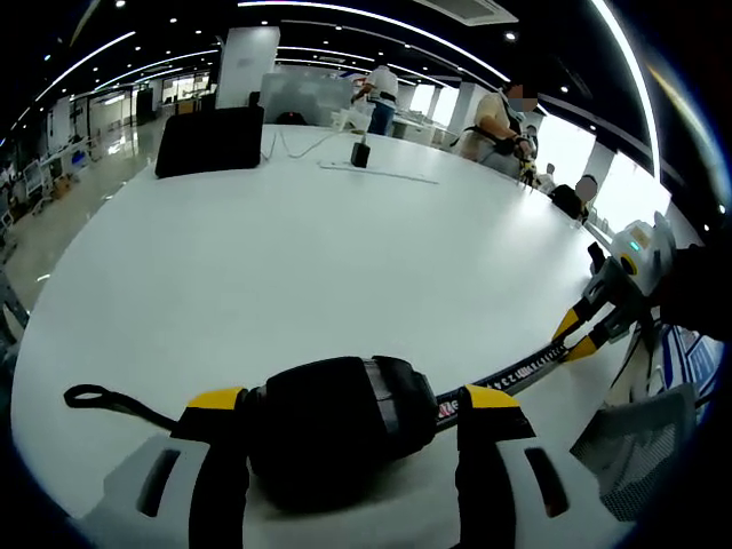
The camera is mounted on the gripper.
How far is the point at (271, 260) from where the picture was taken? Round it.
Around 0.24 metres.
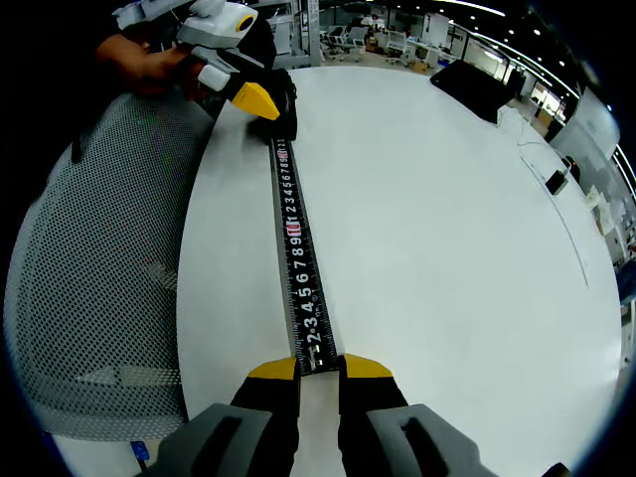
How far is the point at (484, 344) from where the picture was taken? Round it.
Around 0.12 metres.
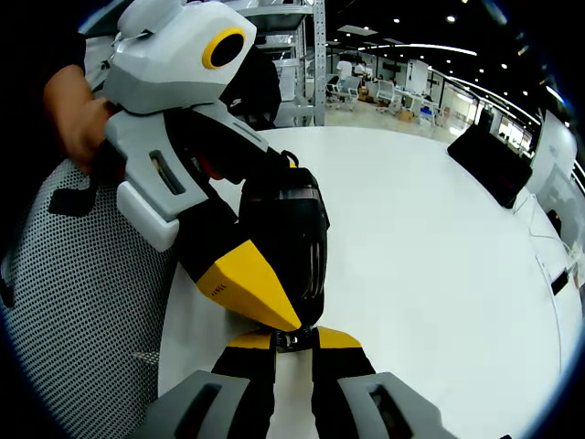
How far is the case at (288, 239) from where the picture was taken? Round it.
Around 0.08 metres.
